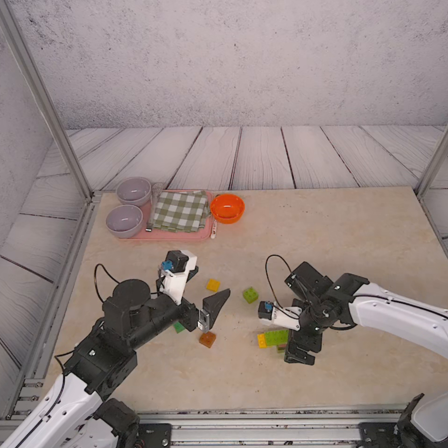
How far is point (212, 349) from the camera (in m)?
0.891
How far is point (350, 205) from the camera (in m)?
1.199
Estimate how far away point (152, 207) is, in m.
1.169
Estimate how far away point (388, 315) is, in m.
0.544
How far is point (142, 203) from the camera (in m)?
1.147
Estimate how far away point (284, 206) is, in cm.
119.7
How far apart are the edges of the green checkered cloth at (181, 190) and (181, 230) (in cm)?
14.9
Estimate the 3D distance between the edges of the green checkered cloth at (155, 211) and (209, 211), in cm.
18.0
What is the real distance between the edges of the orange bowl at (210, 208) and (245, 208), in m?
0.114
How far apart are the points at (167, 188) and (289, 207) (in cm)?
44.0
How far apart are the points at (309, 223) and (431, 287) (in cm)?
39.1
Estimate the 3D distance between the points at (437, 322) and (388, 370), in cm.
42.7
